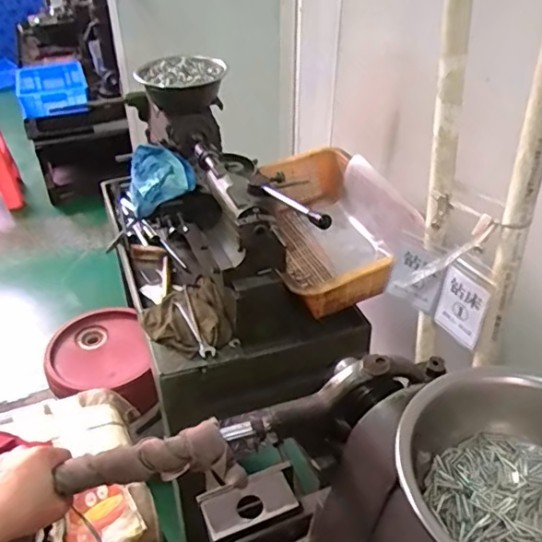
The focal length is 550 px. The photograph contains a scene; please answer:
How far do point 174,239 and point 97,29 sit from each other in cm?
185.5

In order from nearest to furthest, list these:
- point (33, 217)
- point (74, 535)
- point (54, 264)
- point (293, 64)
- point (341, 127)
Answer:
1. point (74, 535)
2. point (341, 127)
3. point (293, 64)
4. point (54, 264)
5. point (33, 217)

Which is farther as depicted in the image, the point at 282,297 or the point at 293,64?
the point at 293,64

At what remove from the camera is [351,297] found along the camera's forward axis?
38.20 inches

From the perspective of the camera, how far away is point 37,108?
8.684 ft

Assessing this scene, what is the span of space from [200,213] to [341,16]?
625 mm

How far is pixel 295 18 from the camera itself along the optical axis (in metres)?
1.587

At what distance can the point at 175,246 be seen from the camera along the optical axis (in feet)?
4.028

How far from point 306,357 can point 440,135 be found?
0.474m

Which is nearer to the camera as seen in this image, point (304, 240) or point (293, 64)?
point (304, 240)

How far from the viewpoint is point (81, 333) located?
4.777ft

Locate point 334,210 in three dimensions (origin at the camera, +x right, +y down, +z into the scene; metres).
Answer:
(0.137, -0.131, 1.226)

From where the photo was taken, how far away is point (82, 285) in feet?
7.280

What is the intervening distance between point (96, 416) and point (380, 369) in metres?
0.499

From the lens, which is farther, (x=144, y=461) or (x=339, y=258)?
(x=339, y=258)

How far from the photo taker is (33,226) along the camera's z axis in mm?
2664

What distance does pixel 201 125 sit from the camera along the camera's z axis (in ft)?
3.498

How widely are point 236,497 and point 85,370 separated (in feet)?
2.621

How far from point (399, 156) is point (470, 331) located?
69.4cm

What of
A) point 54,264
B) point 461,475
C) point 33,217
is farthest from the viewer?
point 33,217

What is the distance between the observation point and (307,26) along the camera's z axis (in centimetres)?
158.6

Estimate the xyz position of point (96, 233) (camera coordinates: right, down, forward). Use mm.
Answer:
(-873, -186, 2732)

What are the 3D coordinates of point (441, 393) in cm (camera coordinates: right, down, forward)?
(12.9, 9.3, 42.3)
